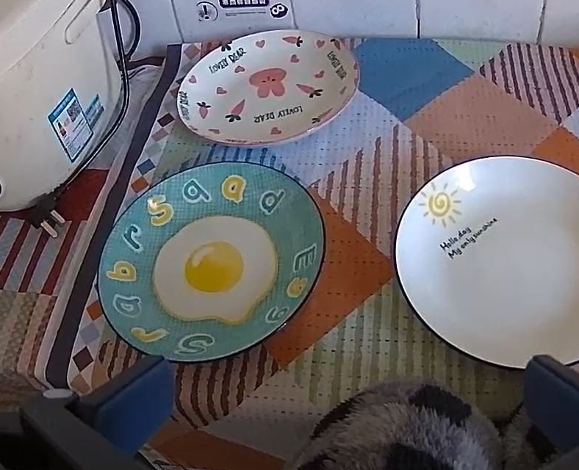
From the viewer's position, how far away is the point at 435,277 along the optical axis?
16.85 inches

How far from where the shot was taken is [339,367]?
1.336 feet

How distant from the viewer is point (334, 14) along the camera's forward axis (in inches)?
24.79

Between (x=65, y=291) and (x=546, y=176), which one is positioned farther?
(x=65, y=291)

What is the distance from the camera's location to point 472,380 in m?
0.380

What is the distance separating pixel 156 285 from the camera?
0.474 meters

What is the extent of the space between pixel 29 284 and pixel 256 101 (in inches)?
12.41

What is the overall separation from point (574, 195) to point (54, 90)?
1.643 ft

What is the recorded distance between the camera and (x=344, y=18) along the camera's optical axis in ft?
2.080

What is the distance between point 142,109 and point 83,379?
13.16 inches

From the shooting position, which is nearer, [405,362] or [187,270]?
[405,362]

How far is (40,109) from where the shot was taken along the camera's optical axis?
489 mm

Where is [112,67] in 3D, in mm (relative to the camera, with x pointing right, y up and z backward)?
(-213, 196, -605)

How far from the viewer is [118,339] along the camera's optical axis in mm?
454

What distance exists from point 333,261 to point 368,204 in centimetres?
6.9

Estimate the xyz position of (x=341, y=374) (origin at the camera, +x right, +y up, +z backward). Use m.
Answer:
(0.038, -0.106, -0.404)

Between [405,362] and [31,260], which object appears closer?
[405,362]

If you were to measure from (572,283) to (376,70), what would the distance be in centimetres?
33.3

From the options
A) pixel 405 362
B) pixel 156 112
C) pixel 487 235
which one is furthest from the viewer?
pixel 156 112

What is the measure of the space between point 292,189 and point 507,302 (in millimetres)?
209

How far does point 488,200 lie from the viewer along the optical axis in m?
0.462

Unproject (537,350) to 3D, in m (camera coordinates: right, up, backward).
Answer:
(0.185, -0.088, -0.377)

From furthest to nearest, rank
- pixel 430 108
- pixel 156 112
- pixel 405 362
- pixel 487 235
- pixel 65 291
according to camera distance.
pixel 156 112, pixel 430 108, pixel 65 291, pixel 487 235, pixel 405 362
